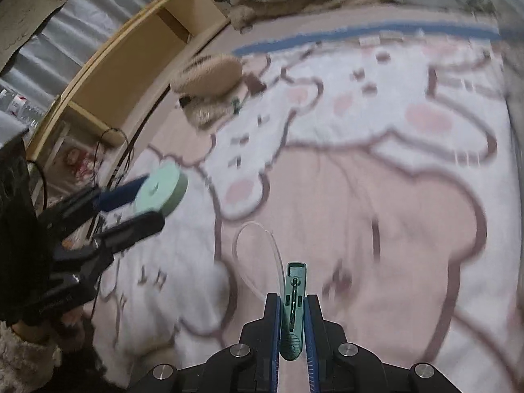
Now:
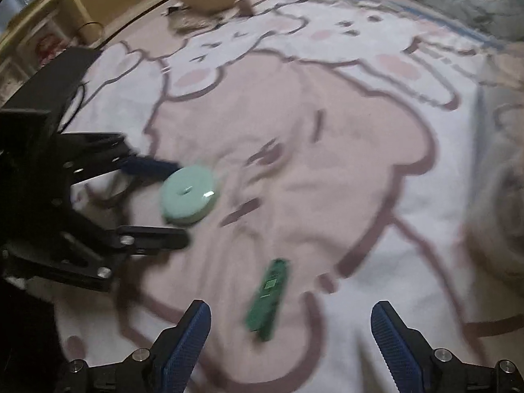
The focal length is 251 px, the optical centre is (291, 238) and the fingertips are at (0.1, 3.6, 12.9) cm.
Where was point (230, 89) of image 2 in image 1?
[282, 206]
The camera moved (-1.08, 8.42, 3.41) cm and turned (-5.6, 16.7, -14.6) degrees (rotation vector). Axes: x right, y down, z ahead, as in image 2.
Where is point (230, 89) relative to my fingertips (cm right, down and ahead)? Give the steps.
Match in image 1: (282, 206)
Lens distortion: too large to triangulate
Depth ≈ 23.3 cm
Right of the camera ≈ -6.7 cm
Down from the camera ≈ -16.4 cm
Offset = (right, down, depth) - fingertips = (-6.7, -16.4, 23.3) - (0.1, 3.6, 12.9) = (-6.8, -20.0, 10.4) cm
Between the fingers? no
